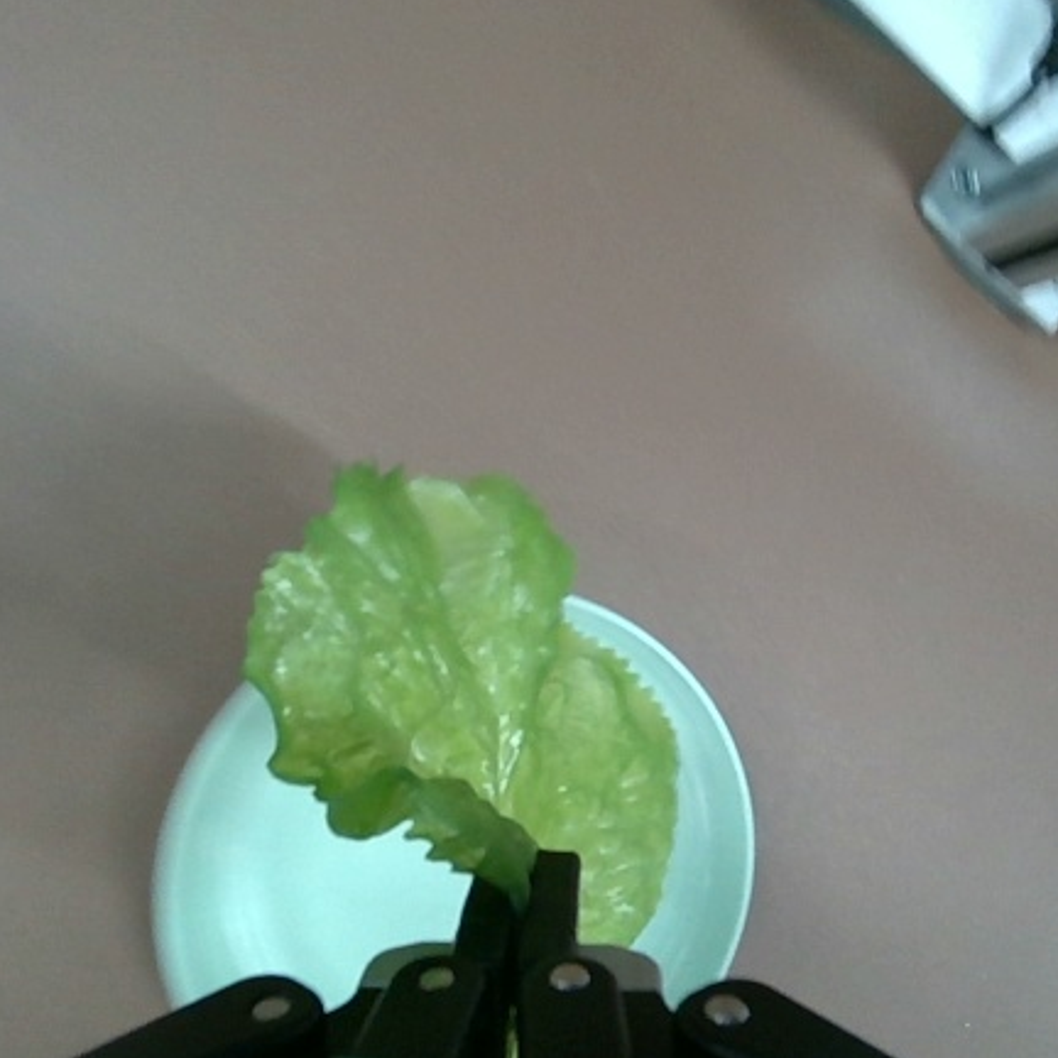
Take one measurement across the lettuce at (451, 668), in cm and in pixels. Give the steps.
Real size ≈ 8.0 cm
Edges: (261, 587), (675, 764)
Size in pixels = √((675 − 261)² + (764 − 587)²) = 450 px
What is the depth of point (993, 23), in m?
0.351
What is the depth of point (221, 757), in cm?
28.7
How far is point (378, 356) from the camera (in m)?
0.318
